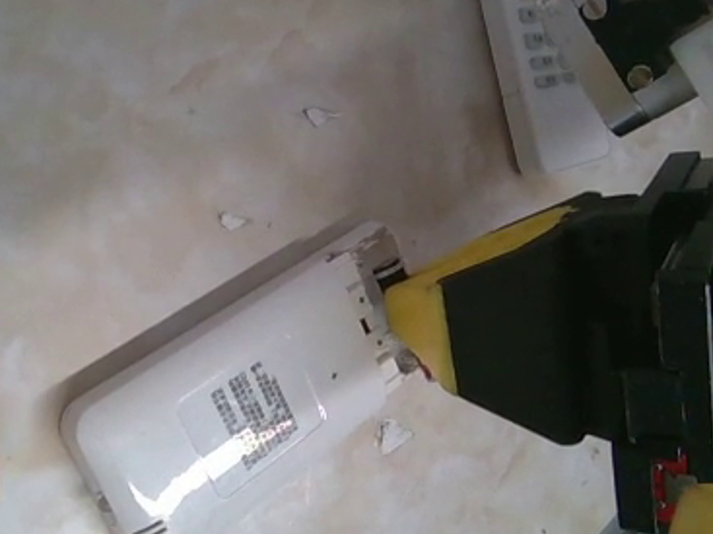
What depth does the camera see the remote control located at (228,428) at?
21.4cm.
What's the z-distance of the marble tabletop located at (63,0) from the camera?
20.7cm.
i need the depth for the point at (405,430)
27.9cm.
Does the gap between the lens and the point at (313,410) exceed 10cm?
Yes.
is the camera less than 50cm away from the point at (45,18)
Yes.
